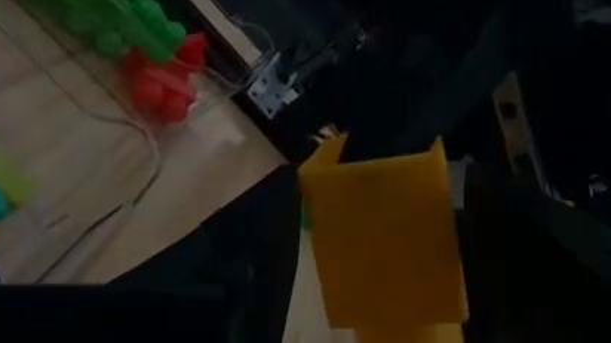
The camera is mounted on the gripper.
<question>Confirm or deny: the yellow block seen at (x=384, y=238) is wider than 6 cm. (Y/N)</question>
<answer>N</answer>
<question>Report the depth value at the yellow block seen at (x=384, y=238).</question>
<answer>0.101 m or so.</answer>
